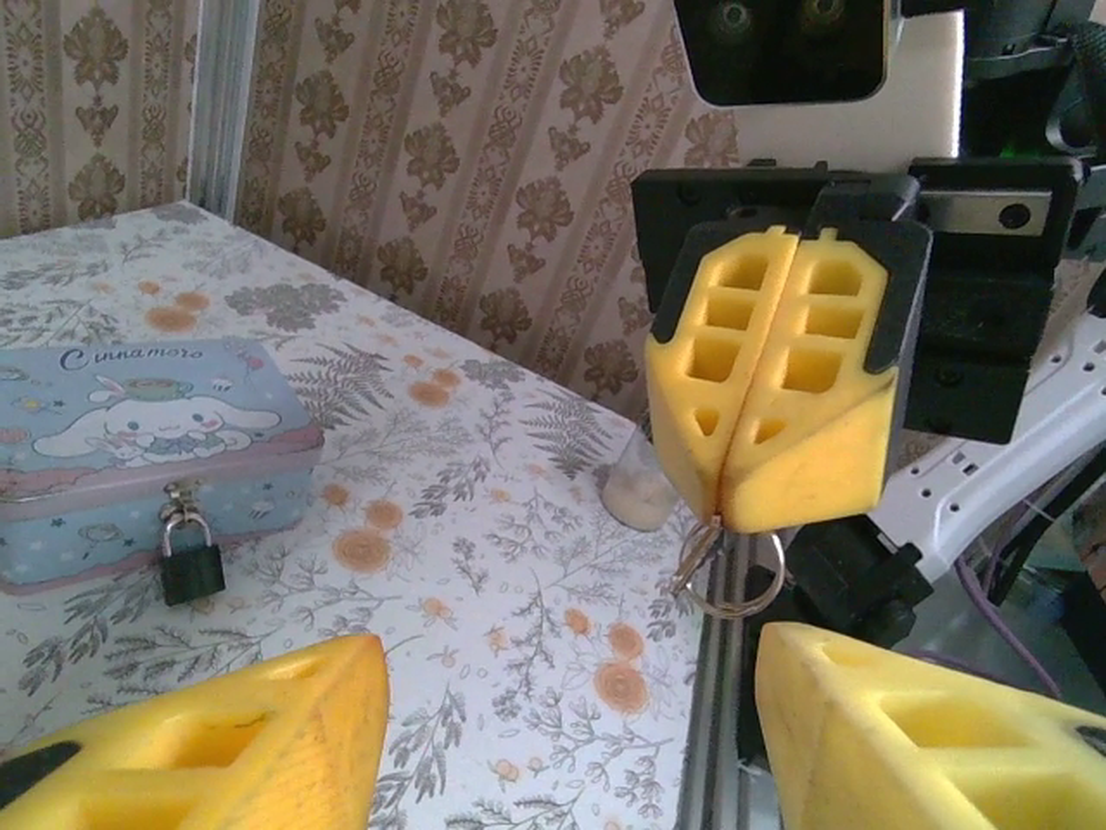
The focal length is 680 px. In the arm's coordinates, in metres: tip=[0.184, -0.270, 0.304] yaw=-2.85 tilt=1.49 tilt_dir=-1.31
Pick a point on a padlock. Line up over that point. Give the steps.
Padlock: pixel (192, 569)
Spot straight below the gripper: below the image
Gap right in the image ≈ -0.140 m
Gap up in the image ≈ 0.220 m
Image right, in the arm's axes = (cos(yaw), sin(yaw)) = (cos(-2.85), sin(-2.85)) = (-0.958, -0.287)
Image up, in the arm's axes = (-sin(yaw), cos(yaw)) = (0.287, -0.958)
Move = gap right * image right + gap up * image up = -0.140 * (-0.958, -0.287) + 0.220 * (0.287, -0.958) = (0.197, -0.171) m
Goal = tip + move = (0.184, -0.270) + (0.197, -0.171) = (0.381, -0.441) m
Distance to move = sqrt(0.197^2 + (-0.171)^2) = 0.261 m
Lined up to begin with (within 0.02 m)? 0.261 >= 0.02, so no
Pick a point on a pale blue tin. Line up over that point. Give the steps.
Pale blue tin: pixel (104, 453)
Spot straight below the gripper: below the image
Gap right in the image ≈ -0.196 m
Gap up in the image ≈ 0.236 m
Image right, in the arm's axes = (cos(yaw), sin(yaw)) = (cos(-2.85), sin(-2.85)) = (-0.958, -0.287)
Image up, in the arm's axes = (-sin(yaw), cos(yaw)) = (0.287, -0.958)
Move = gap right * image right + gap up * image up = -0.196 * (-0.958, -0.287) + 0.236 * (0.287, -0.958) = (0.255, -0.170) m
Goal = tip + move = (0.184, -0.270) + (0.255, -0.170) = (0.439, -0.440) m
Distance to move = sqrt(0.255^2 + (-0.170)^2) = 0.306 m
Lined up to begin with (within 0.02 m)? 0.306 >= 0.02, so no
